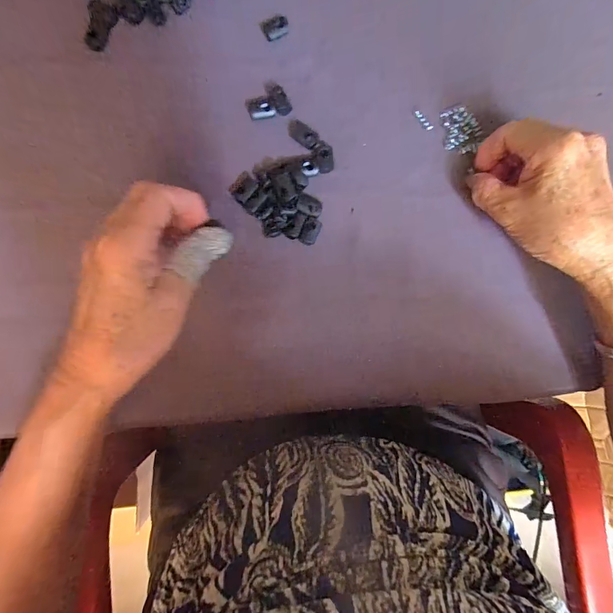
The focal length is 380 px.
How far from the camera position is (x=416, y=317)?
32.3 cm

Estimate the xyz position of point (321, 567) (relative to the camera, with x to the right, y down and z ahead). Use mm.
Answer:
(9, 164, 239)

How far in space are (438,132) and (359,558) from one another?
324 mm

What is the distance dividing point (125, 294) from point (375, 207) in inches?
7.94

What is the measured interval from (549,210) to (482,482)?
0.26 meters

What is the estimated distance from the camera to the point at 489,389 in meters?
0.32

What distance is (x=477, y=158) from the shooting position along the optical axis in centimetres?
31.0

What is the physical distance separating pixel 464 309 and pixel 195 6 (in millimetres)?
336

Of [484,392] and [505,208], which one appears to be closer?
[505,208]

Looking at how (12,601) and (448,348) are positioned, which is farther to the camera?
(448,348)

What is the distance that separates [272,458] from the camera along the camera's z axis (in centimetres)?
32.3

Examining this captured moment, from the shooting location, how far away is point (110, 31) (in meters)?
0.31

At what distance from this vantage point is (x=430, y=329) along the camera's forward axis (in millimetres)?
325

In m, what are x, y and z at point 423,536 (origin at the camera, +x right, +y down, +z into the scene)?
(0.078, 0.154, 0.255)

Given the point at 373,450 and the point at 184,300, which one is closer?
the point at 184,300

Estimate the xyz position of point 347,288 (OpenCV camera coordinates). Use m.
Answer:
(0.034, -0.015, 0.314)

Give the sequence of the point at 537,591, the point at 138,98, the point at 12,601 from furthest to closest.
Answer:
1. the point at 138,98
2. the point at 537,591
3. the point at 12,601

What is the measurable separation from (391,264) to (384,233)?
27mm

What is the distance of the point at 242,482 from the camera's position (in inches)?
12.30

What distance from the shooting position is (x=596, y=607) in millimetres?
322

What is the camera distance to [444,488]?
29.9cm

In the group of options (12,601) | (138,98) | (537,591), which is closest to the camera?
(12,601)

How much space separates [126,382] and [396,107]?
0.967 ft
